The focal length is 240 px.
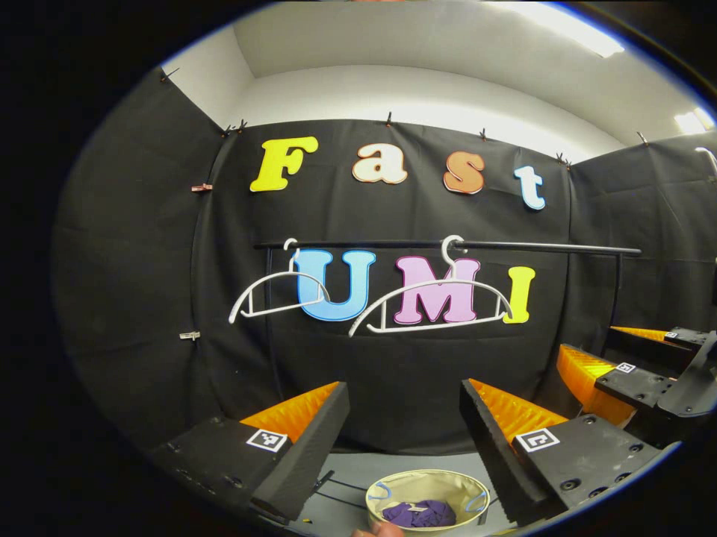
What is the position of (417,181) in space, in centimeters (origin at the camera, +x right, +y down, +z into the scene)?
(25.1, -44.5, 97.9)

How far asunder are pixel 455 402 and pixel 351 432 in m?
0.537

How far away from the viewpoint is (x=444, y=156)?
0.977 metres

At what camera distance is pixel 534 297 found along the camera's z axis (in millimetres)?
906

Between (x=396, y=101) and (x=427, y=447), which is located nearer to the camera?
(x=427, y=447)

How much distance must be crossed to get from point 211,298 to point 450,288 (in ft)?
3.540

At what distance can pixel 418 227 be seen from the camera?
3.198 ft

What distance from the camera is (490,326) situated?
90.6cm

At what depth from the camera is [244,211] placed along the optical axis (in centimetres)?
97.5

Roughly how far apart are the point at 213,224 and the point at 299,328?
0.678 meters

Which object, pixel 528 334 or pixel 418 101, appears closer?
pixel 528 334

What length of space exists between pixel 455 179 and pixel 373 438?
149.7 cm

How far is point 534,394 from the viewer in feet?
2.991

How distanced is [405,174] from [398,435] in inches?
55.99

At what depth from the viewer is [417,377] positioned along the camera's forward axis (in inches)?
35.54

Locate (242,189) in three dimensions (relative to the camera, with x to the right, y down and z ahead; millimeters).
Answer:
(-562, -410, 975)

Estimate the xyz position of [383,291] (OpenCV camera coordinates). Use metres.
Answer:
(0.099, 0.107, 0.949)

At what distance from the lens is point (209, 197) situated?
961 millimetres

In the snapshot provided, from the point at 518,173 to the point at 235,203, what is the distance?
1402 mm

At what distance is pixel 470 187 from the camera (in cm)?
96.4
